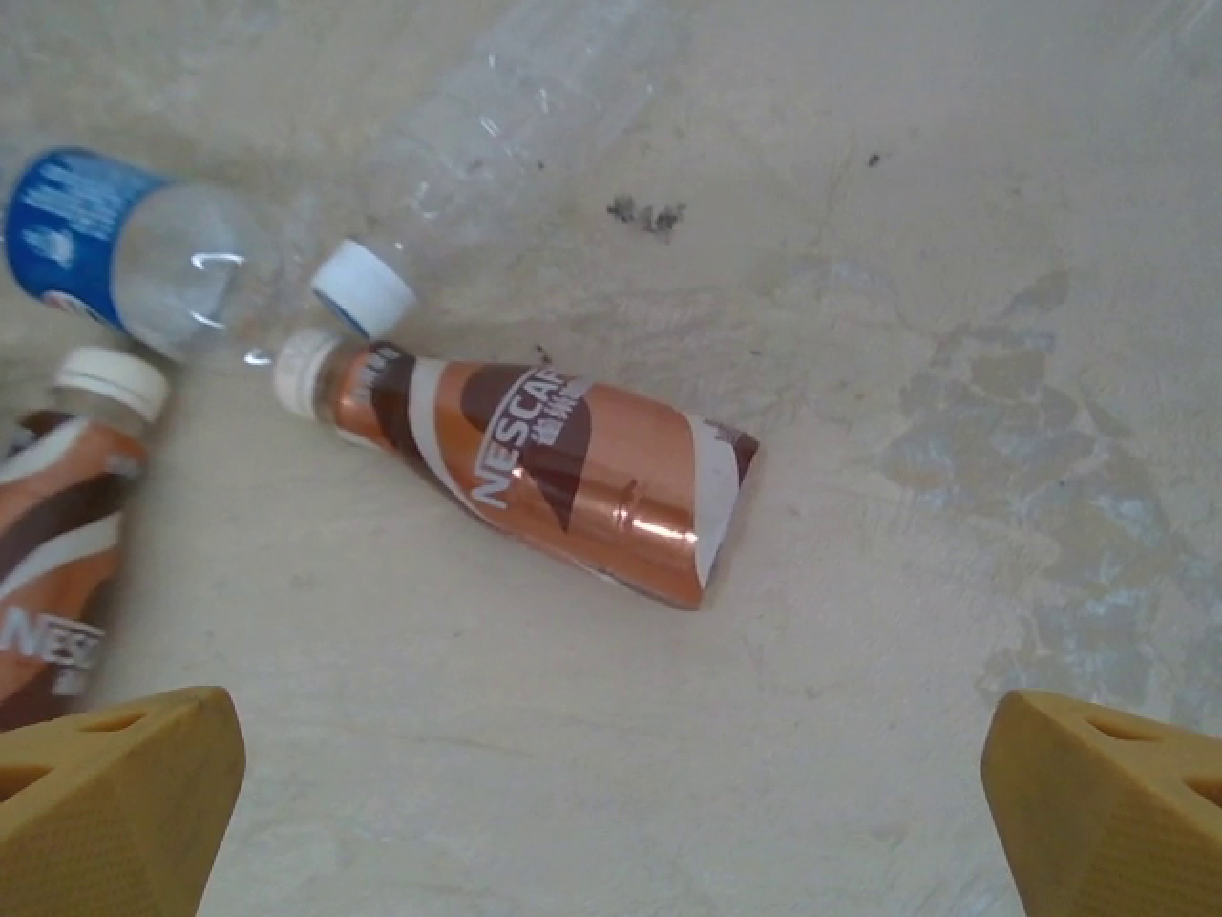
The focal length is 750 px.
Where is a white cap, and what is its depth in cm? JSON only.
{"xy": [111, 373], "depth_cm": 25.3}
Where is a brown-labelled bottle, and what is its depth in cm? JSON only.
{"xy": [608, 478], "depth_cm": 21.2}
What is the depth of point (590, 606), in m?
0.26
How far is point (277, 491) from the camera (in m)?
0.27
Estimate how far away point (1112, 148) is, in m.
0.32
